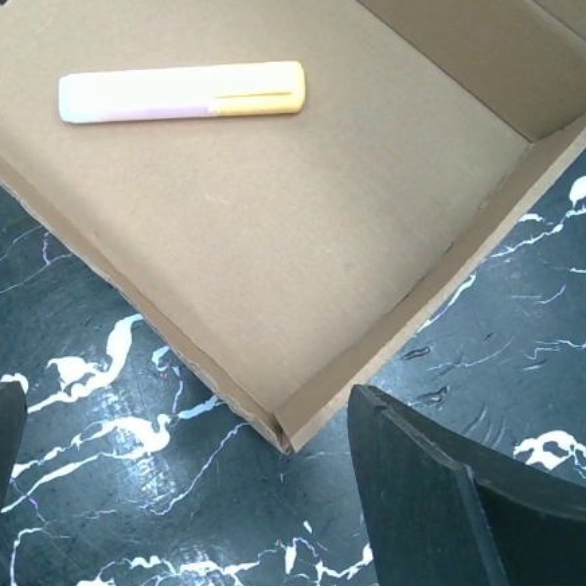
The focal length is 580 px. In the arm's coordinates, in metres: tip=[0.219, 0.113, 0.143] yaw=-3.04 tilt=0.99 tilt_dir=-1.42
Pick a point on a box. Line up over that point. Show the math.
Box: pixel (288, 231)
Where the gripper would land: (214, 396)
Error right in the image ≈ 0.036 m
Error up in the image ≈ 0.078 m
Image right, in the arm's axes = (cos(yaw), sin(yaw)) = (cos(-3.04), sin(-3.04)) = (-0.995, -0.101)
Image up, in the arm's axes = (-sin(yaw), cos(yaw)) = (0.101, -0.995)
Move = error right × image right + error up × image up = 0.036 × (-0.995, -0.101) + 0.078 × (0.101, -0.995) = (-0.028, -0.081) m
Target = tip + move = (0.219, 0.113) + (-0.028, -0.081) = (0.191, 0.032) m
Distance to move = √((-0.028)² + (-0.081)²) = 0.086 m
Lined up before moving (within 0.02 m)? 0.086 ≥ 0.02, so no
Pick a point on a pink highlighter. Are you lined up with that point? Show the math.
Pink highlighter: pixel (252, 88)
Where the gripper would land: (214, 396)
Error right in the image ≈ 0.020 m
Error up in the image ≈ 0.143 m
Image right, in the arm's axes = (cos(yaw), sin(yaw)) = (cos(-3.04), sin(-3.04)) = (-0.995, -0.101)
Image up, in the arm's axes = (-sin(yaw), cos(yaw)) = (0.101, -0.995)
Move = error right × image right + error up × image up = 0.020 × (-0.995, -0.101) + 0.143 × (0.101, -0.995) = (-0.005, -0.144) m
Target = tip + move = (0.219, 0.113) + (-0.005, -0.144) = (0.214, -0.031) m
Distance to move = √((-0.005)² + (-0.144)²) = 0.144 m
Lined up (within 0.02 m)? 0.144 ≥ 0.02, so no
